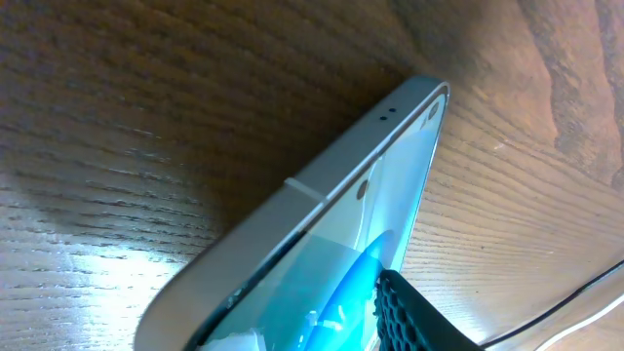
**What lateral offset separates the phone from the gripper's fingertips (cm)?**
0.7 cm to the left

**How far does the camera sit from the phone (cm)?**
roughly 6.2 cm

